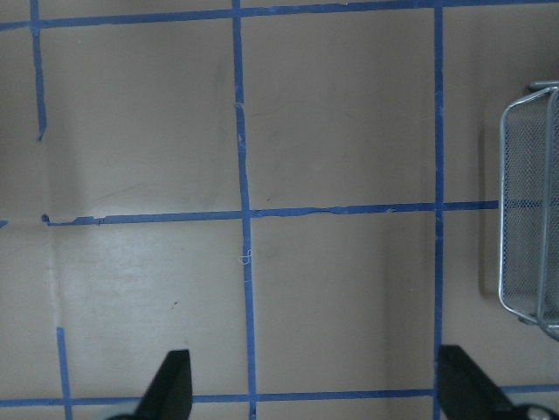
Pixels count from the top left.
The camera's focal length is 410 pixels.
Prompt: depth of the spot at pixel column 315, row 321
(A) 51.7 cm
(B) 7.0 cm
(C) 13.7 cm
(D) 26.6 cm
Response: (A) 51.7 cm

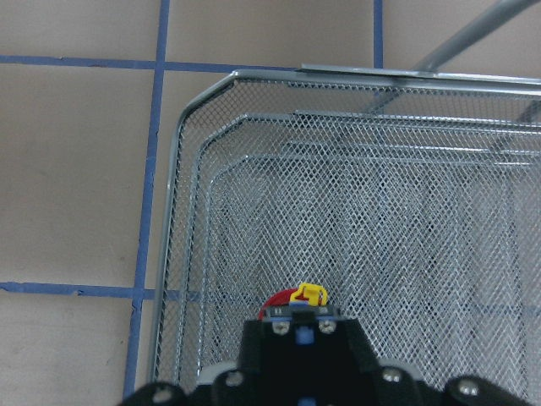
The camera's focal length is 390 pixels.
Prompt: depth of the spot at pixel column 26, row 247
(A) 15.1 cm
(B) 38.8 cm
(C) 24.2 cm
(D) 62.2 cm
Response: (B) 38.8 cm

